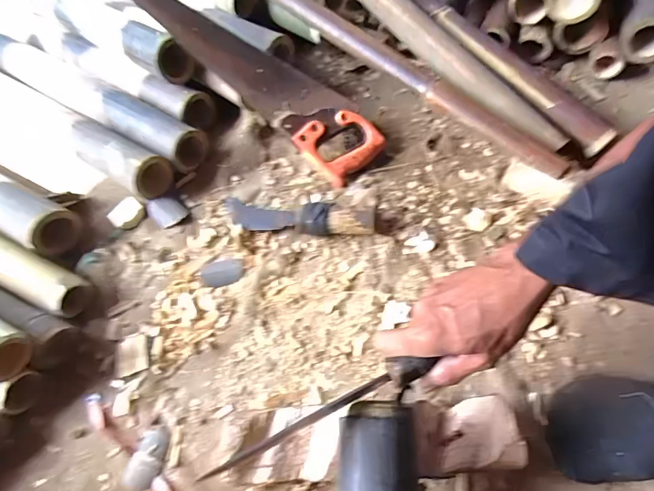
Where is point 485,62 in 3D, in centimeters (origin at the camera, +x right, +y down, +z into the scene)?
(24.7, -28.6, 66.0)

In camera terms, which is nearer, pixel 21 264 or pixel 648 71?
pixel 21 264

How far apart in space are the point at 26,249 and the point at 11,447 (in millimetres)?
253

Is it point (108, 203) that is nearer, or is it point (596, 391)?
point (596, 391)

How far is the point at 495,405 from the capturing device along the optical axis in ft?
1.460

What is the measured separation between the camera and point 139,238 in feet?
2.090

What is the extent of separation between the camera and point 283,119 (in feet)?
2.142

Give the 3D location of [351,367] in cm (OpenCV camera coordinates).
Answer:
(3.0, 15.1, 52.0)

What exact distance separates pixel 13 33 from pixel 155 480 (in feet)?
3.237

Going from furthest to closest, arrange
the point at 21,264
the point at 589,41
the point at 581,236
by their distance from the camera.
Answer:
the point at 589,41 > the point at 21,264 > the point at 581,236

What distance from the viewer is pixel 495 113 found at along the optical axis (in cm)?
62.4

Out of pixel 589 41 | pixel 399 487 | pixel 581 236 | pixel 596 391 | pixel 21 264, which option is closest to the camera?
pixel 581 236

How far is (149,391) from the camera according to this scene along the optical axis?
51.5cm

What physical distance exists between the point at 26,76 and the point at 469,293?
2.985 ft

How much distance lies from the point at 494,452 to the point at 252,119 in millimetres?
599

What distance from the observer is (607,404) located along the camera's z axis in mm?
450

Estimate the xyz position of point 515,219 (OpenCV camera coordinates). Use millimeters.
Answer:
(268, -37, 601)

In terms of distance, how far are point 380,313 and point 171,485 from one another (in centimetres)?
30.8

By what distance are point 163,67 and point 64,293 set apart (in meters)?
0.386

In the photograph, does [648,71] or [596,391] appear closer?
[596,391]

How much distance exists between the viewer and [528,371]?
50.3cm

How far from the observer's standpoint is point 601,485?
43.3 centimetres

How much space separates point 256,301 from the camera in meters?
0.571
